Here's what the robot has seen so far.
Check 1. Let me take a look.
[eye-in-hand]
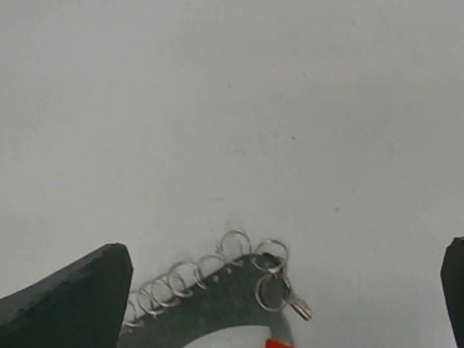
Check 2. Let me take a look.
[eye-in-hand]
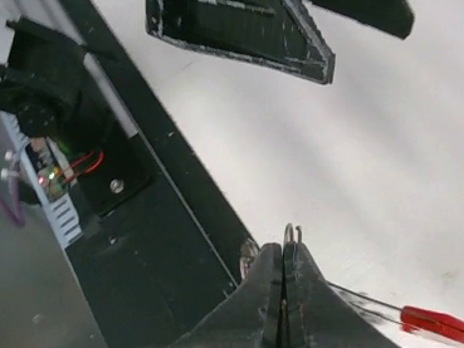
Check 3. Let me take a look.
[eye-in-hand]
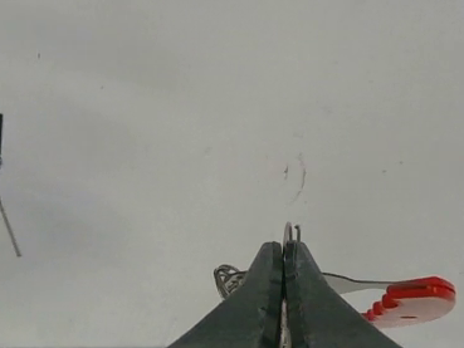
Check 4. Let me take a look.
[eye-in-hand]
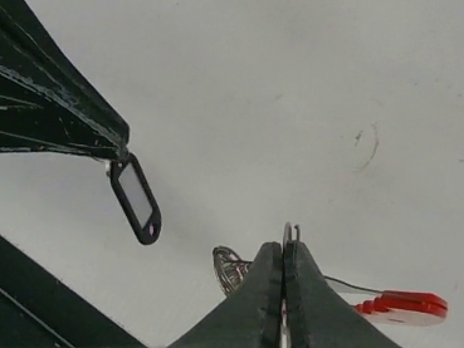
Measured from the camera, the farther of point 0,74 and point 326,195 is point 326,195.
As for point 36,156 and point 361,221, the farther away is point 36,156.
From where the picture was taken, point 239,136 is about 46.4 cm away.
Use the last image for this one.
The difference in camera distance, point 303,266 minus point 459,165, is -30.4 cm.
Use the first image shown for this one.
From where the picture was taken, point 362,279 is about 34.0 cm away.
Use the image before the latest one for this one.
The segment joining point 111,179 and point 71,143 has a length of 6.1 cm.
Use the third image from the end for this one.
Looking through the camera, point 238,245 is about 50.4 cm away.
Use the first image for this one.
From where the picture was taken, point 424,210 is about 33.9 cm away.
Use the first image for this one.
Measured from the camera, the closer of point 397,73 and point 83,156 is point 397,73.
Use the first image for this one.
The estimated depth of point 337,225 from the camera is 35.3 cm.
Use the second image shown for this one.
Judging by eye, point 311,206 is 49.6 cm from the camera.
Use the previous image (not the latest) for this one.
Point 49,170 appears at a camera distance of 54.0 cm.
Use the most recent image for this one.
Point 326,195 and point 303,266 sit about 32.2 cm from each other.
